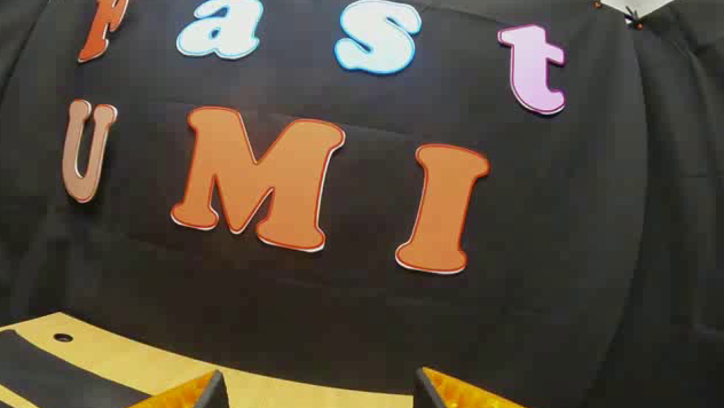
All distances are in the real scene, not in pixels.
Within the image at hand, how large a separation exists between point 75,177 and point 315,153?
664 mm

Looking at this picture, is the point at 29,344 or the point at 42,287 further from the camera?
the point at 42,287

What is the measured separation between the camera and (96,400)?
1.466ft

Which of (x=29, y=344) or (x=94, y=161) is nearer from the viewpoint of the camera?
(x=29, y=344)

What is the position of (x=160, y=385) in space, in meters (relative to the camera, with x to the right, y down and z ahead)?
(-0.414, 0.441, 0.602)

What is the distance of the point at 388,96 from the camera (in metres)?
0.814

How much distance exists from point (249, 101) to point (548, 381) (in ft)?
3.773

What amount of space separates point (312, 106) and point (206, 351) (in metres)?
0.744

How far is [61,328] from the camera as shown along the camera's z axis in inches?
26.92

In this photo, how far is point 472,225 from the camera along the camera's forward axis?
0.820 m

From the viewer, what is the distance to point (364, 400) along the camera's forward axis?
0.765 metres

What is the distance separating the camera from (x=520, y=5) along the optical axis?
2.729ft

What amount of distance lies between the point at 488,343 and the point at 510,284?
0.176 meters

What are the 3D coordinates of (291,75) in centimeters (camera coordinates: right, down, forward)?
(-15.9, -34.9, 80.9)

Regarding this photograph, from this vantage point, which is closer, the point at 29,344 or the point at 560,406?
the point at 29,344

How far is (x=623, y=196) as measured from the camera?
2.718 ft

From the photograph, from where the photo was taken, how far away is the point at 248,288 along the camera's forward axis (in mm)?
812

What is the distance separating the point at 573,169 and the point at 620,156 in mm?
187

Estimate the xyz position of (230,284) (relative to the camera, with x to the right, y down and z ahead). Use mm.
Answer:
(-309, 219, 811)

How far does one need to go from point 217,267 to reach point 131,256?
0.822 ft

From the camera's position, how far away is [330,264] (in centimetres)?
81.3
